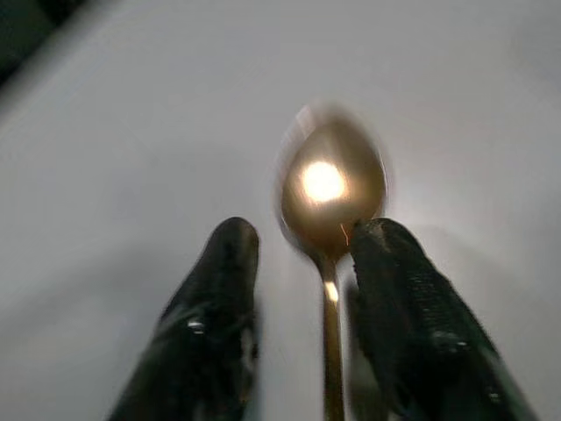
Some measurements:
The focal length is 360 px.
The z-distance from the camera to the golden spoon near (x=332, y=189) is 125 millimeters.
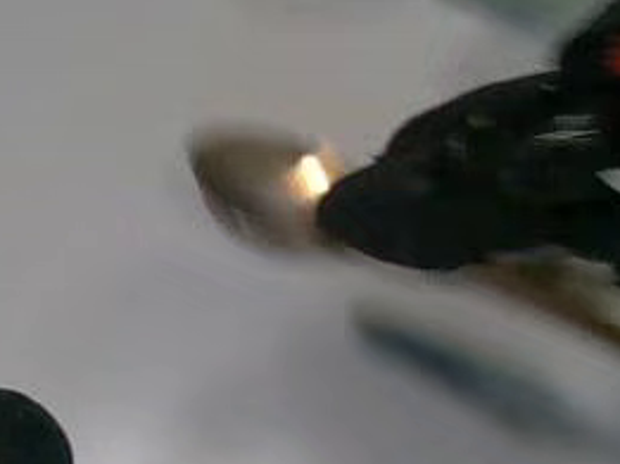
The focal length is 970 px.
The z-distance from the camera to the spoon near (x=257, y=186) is 273 millimeters.
